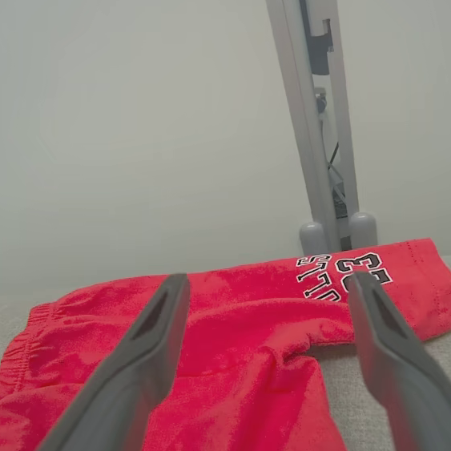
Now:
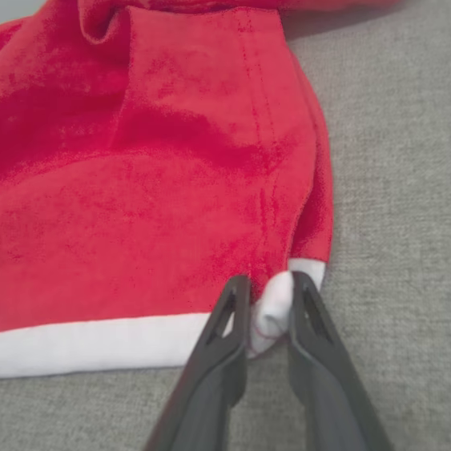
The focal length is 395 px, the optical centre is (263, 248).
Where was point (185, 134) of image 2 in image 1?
out of view
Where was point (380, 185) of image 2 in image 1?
out of view
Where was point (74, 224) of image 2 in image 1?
out of view
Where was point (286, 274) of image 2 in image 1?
out of view
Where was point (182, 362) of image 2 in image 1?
out of view
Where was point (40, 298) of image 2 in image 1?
out of view
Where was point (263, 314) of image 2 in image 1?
out of view
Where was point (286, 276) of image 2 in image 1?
out of view
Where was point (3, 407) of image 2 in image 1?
out of view
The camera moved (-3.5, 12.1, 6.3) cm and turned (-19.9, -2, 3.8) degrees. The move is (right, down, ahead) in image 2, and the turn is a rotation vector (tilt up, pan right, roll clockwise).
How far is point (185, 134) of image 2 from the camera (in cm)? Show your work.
In image 1: out of view, so can't triangulate
Depth ≈ 13.9 cm
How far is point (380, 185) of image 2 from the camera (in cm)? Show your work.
In image 1: out of view, so can't triangulate
Depth ≈ 11.1 cm
